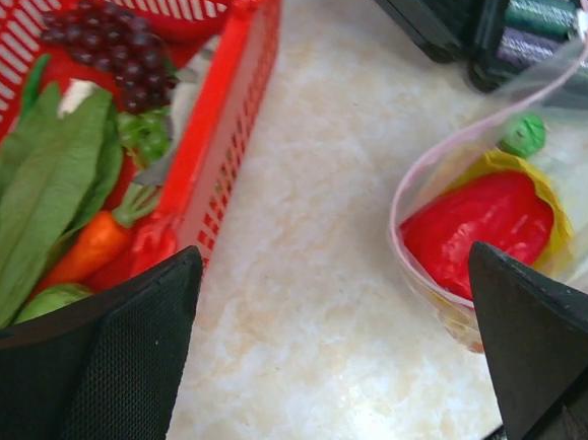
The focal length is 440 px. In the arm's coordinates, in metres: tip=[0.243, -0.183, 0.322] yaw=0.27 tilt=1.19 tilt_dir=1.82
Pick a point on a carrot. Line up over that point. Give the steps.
Carrot: at (105, 236)
Going straight down, the gripper lands at: (323, 311)
Error right in the picture: about -0.205 m
Error up in the picture: about 0.063 m
Picture right, in the arm's axes = (cos(yaw), sin(yaw)) = (cos(0.27), sin(0.27)) = (0.964, 0.267)
Picture up, in the arm's axes = (-sin(yaw), cos(yaw)) = (-0.267, 0.964)
Move = error right * picture right + error up * picture up = -0.205 * (0.964, 0.267) + 0.063 * (-0.267, 0.964) = (-0.214, 0.006) m
New position = tip + move = (0.243, -0.183) + (-0.214, 0.006) = (0.029, -0.177) m
Distance to move = sqrt((-0.214)^2 + 0.006^2) = 0.214 m
Lined up already (within 0.02 m)? 0.214 >= 0.02, so no
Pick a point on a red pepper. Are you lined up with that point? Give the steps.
Red pepper: at (494, 212)
Going straight down, the gripper lands at: (323, 311)
Error right in the picture: about 0.094 m
Error up in the picture: about 0.043 m
Picture right, in the arm's axes = (cos(yaw), sin(yaw)) = (cos(0.27), sin(0.27)) = (0.964, 0.267)
Picture up, in the arm's axes = (-sin(yaw), cos(yaw)) = (-0.267, 0.964)
Move = error right * picture right + error up * picture up = 0.094 * (0.964, 0.267) + 0.043 * (-0.267, 0.964) = (0.079, 0.067) m
New position = tip + move = (0.243, -0.183) + (0.079, 0.067) = (0.322, -0.116) m
Distance to move = sqrt(0.079^2 + 0.067^2) = 0.104 m
Lined up (within 0.02 m)? 0.104 >= 0.02, so no
